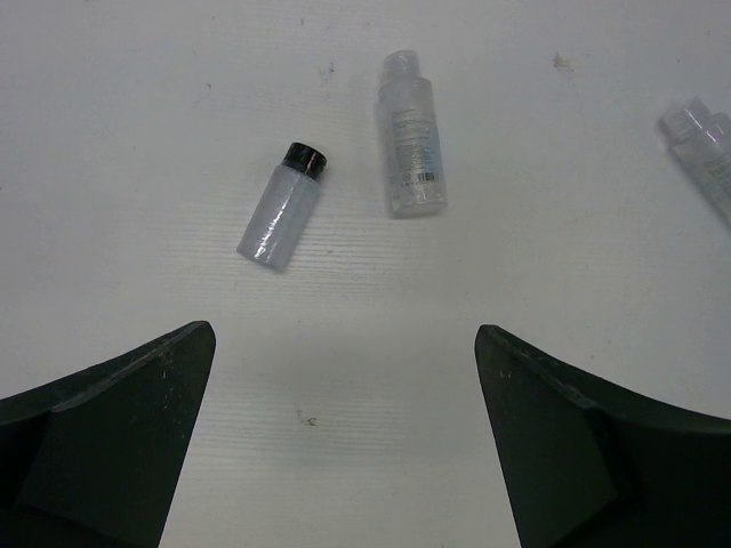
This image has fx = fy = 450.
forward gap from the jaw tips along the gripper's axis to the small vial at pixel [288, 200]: 0.160 m
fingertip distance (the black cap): 0.199 m
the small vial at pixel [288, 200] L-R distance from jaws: Left by 0.046 m
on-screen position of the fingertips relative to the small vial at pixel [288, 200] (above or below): Below
